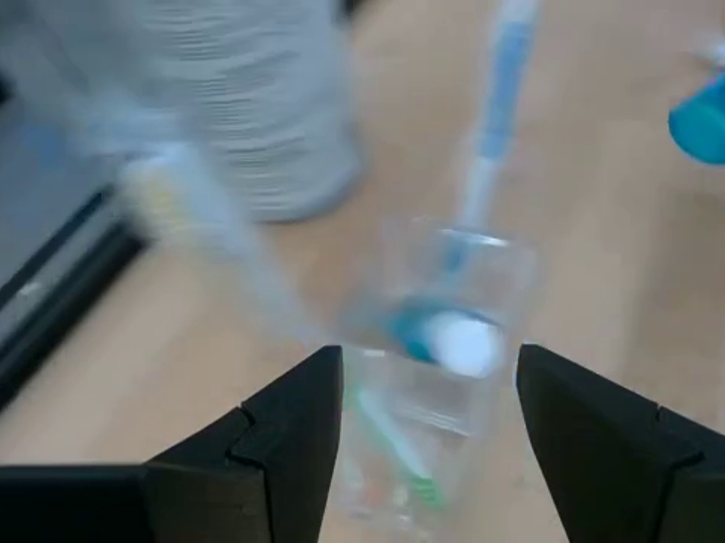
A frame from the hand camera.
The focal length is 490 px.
point (695, 362) z-depth = 24.1 centimeters
nearer of point (523, 376) and point (556, 175) = point (523, 376)
depth at point (462, 454) = 23.7 centimeters
depth to point (692, 297) = 25.9 centimeters
point (642, 254) z-depth = 27.8 centimeters
sensor-to-point (613, 39) distance = 38.3 centimeters
